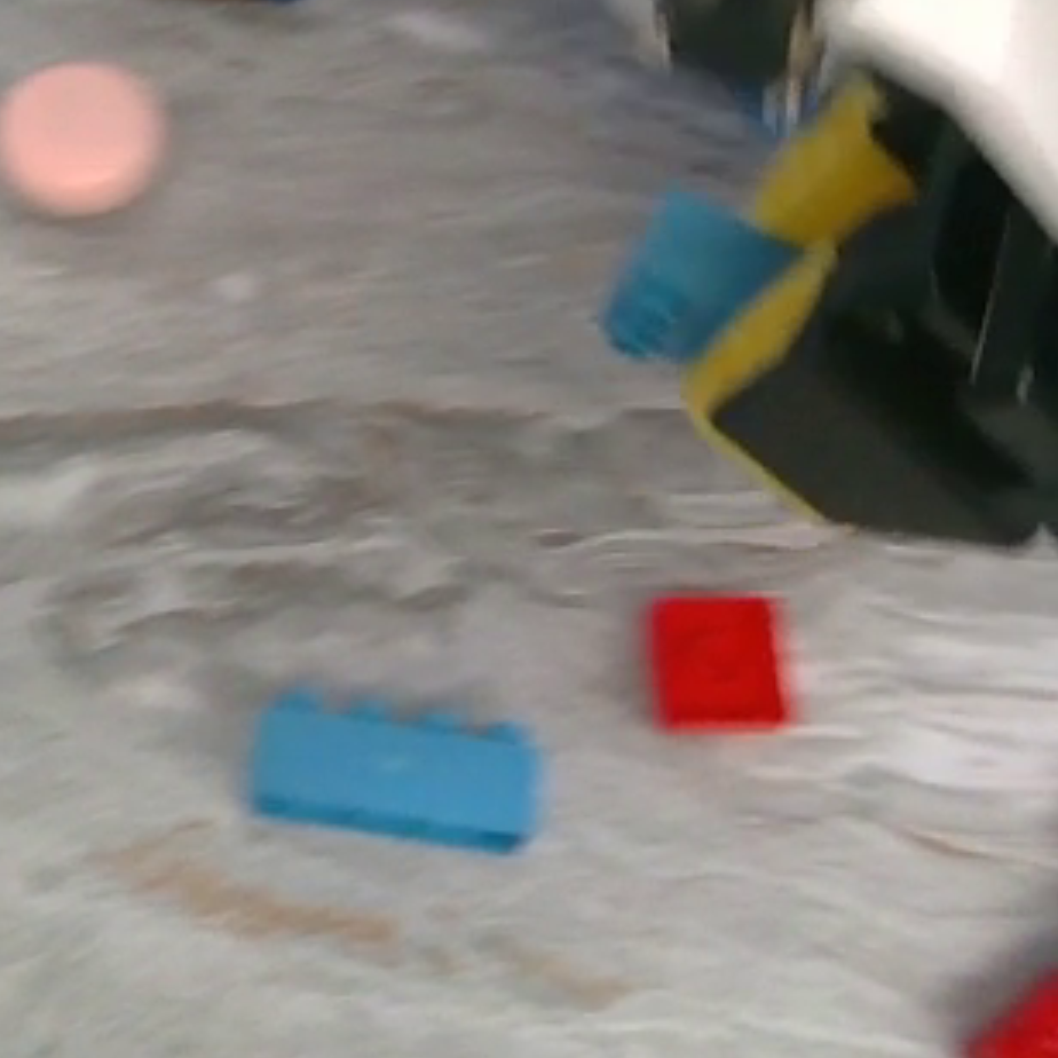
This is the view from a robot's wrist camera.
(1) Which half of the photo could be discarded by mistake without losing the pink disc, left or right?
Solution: right
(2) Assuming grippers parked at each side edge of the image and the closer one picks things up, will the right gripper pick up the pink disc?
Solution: no
